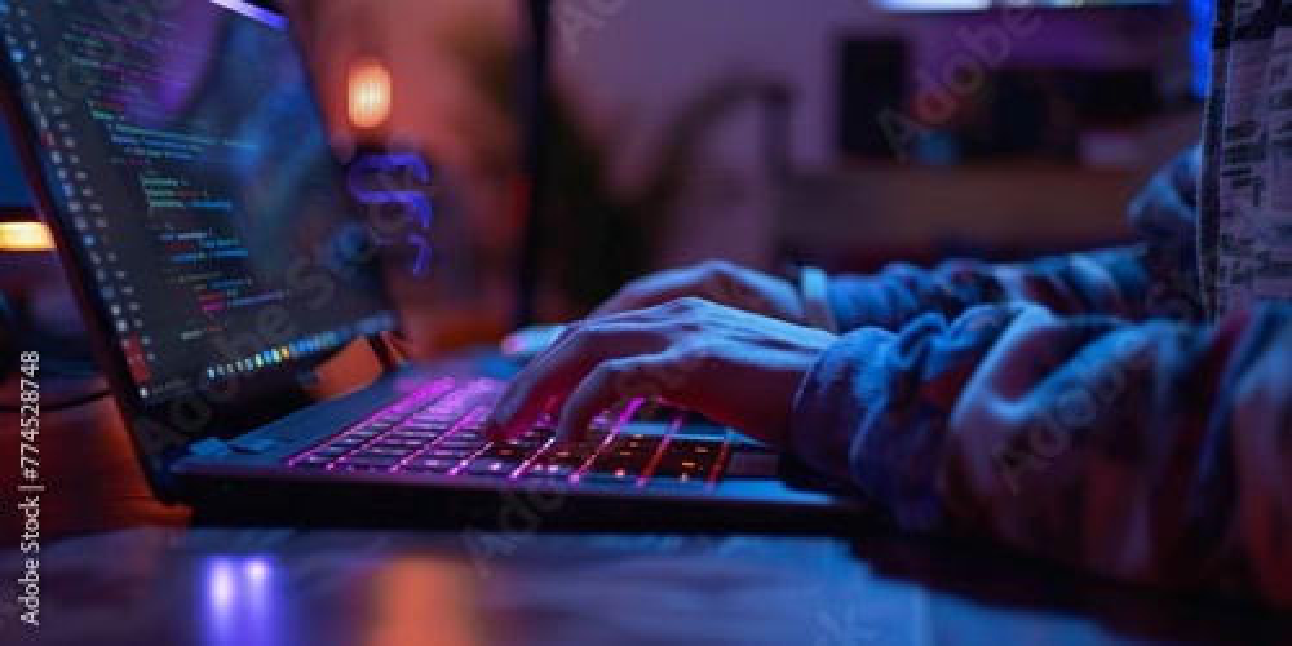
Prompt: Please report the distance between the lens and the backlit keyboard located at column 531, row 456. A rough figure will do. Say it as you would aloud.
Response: Eighty centimetres

